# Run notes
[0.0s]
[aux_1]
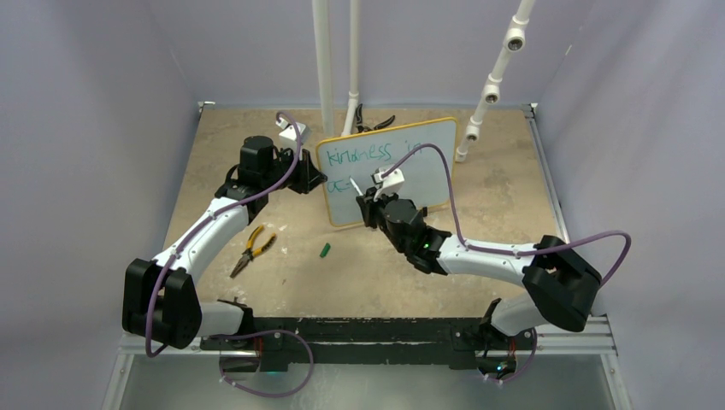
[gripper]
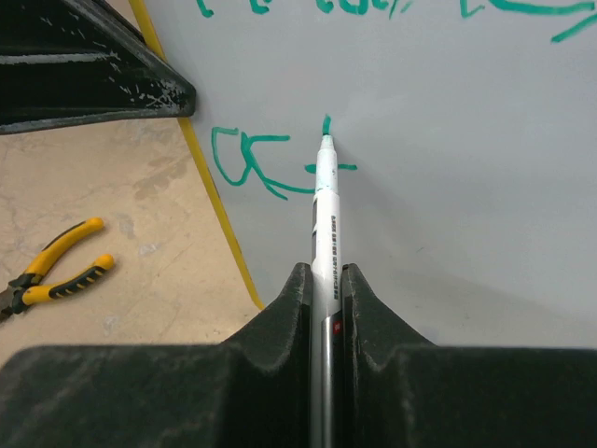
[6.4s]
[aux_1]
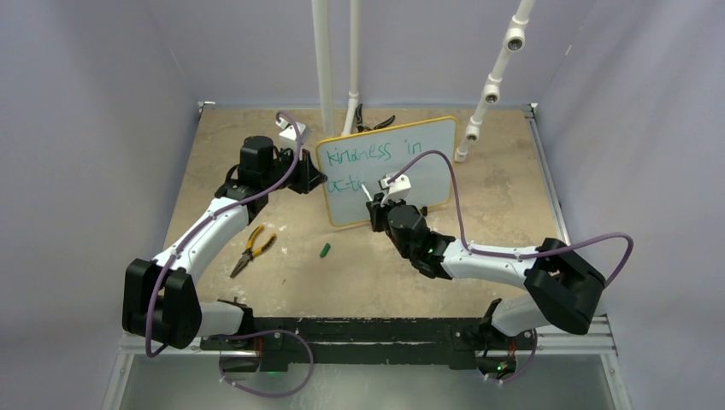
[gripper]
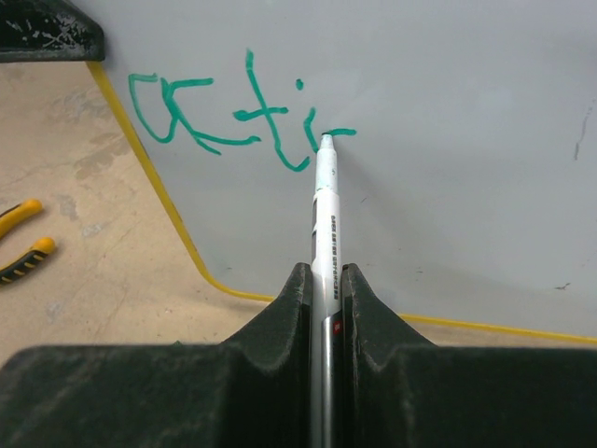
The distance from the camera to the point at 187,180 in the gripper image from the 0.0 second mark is 15.9 inches.
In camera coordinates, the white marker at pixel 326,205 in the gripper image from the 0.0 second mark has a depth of 5.6 inches.
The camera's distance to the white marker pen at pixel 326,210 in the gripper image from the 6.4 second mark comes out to 5.6 inches.
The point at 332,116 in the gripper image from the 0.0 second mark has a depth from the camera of 6.4 inches.
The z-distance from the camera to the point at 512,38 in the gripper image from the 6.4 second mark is 4.8 inches.
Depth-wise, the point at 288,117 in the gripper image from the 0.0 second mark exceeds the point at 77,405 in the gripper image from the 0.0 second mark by 5.4 inches.
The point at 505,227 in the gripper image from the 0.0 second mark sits 6.6 inches from the camera.
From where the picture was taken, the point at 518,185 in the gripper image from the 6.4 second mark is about 6.3 inches away.
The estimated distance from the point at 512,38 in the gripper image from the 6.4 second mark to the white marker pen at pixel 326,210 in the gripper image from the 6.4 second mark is 3.2 inches.
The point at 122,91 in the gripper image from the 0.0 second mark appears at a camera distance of 6.5 inches.
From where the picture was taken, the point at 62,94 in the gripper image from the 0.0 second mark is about 6.2 inches away.
